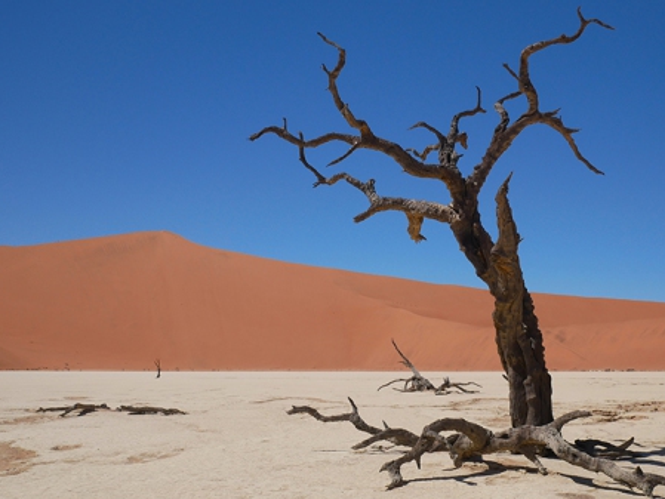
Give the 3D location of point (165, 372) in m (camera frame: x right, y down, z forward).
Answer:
(-7.48, 5.51, 28.98)

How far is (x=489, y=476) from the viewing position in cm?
493

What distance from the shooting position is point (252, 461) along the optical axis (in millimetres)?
5999

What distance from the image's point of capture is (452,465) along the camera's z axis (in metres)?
5.46

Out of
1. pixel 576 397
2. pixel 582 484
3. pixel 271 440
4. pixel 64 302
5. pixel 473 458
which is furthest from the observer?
pixel 64 302

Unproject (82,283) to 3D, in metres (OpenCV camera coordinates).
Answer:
(-17.28, 2.36, 44.94)

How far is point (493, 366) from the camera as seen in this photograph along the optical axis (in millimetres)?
31096

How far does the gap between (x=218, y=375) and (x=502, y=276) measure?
20.7 m

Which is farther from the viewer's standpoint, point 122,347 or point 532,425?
point 122,347

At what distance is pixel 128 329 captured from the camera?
39629 millimetres

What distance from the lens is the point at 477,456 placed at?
18.0 ft

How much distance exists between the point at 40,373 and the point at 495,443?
23.7 meters

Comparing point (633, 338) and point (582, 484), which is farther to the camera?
point (633, 338)

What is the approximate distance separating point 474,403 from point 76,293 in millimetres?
37106

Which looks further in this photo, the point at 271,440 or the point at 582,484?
the point at 271,440

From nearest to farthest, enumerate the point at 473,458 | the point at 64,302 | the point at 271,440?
the point at 473,458 → the point at 271,440 → the point at 64,302

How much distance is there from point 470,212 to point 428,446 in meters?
2.26

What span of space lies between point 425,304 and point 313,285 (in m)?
9.60

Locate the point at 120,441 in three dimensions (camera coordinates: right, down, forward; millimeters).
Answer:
(-2385, 2172, 7317)

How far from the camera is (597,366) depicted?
3007cm

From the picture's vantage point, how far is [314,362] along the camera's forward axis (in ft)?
122

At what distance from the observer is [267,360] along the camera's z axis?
37.2 m

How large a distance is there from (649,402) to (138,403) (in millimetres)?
9202
